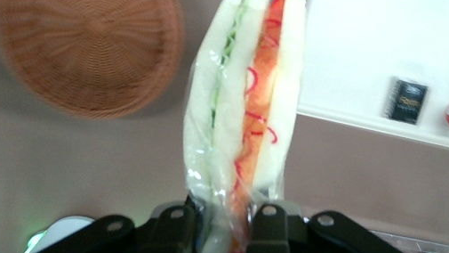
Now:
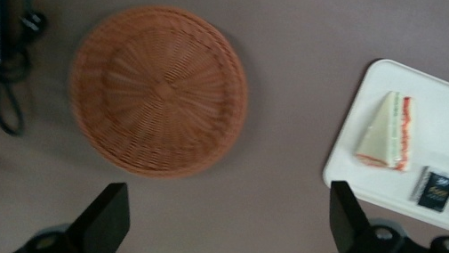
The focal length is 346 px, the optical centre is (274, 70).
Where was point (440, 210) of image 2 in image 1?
[414, 122]
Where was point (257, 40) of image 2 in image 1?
out of view
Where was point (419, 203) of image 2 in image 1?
[391, 117]
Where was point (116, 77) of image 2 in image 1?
[45, 18]
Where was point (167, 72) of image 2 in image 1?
[97, 6]
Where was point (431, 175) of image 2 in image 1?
[401, 84]
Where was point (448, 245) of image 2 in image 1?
on the gripper
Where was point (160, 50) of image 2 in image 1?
out of view
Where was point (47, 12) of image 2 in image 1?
out of view
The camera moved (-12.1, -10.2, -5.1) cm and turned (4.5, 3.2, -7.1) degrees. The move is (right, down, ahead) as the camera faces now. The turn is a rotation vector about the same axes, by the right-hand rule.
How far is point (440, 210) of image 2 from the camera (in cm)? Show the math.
Match in image 1: (414, 122)
Lens distortion: small
Without the rotation = (414, 122) rotated by (-4.5, -3.2, 7.1) degrees = (385, 165)
Disparity in x = 385 - 440 = -55 px
Pixels from centre = 385 - 274 = 111 px
Depth = (focal length × move right - pixels from centre × move ahead) / disparity = (346 × (-12.1) - 111 × (-5.1)) / (-55) = (-4186.6 - (-566.1)) / (-55) = -3620.5 / (-55) = 65.8 cm
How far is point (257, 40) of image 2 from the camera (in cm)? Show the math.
Match in image 1: out of view, so can't triangulate
Depth by eye ≈ 61.6 cm
